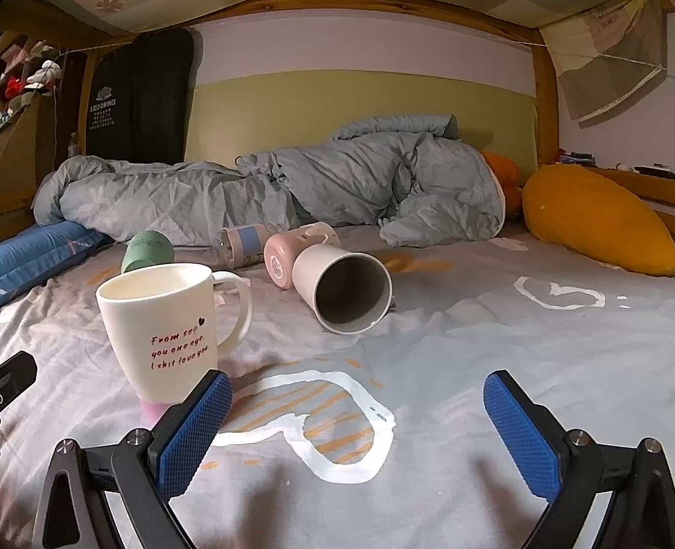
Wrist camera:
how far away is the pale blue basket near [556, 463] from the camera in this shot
I can't answer that: there isn't a pale blue basket in the photo.
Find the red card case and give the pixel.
I can't find the red card case in this picture.
how far away is point [225, 96] from the camera in this shot
Close to 0.961 m.
